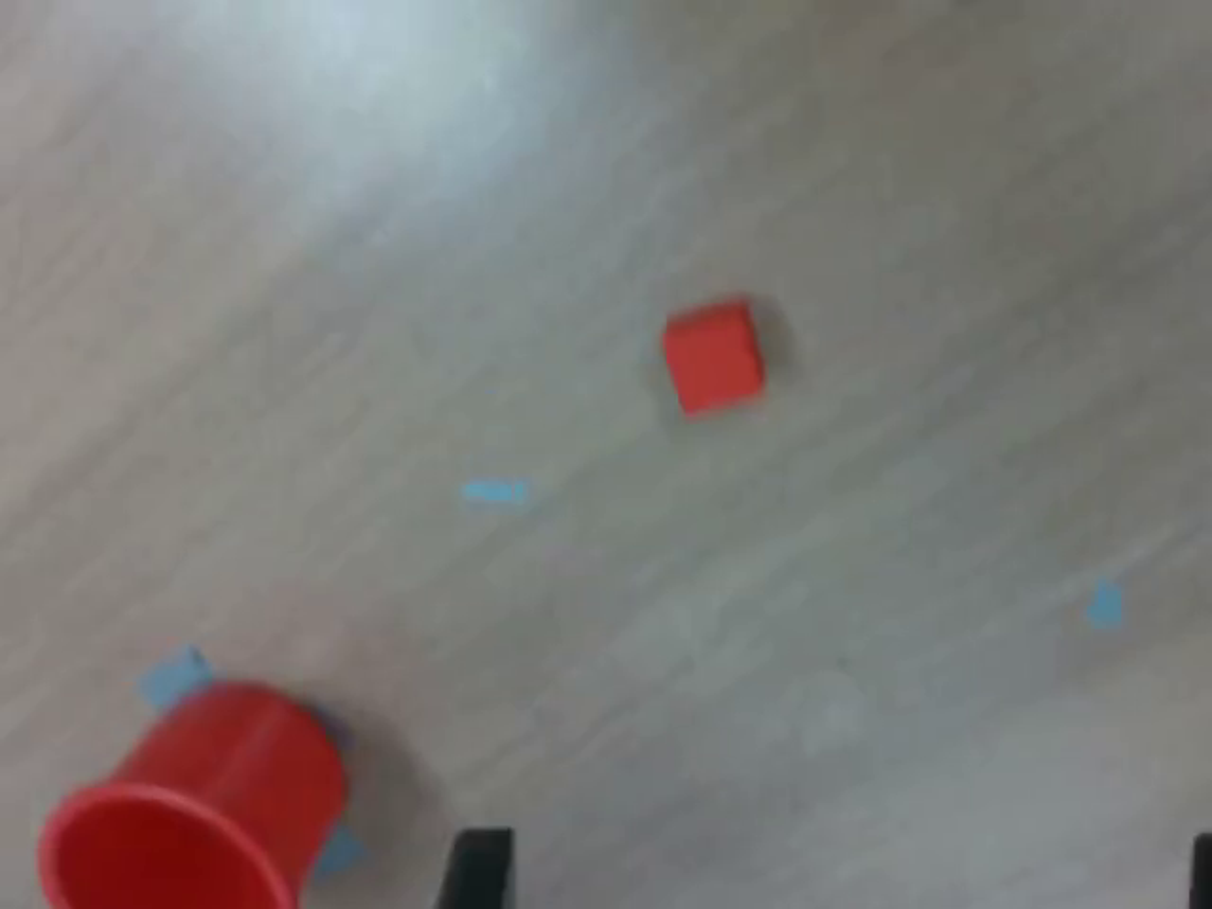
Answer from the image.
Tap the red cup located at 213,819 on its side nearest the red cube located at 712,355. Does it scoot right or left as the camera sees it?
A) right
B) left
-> B
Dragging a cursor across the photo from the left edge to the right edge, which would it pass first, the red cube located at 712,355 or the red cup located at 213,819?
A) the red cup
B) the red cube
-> A
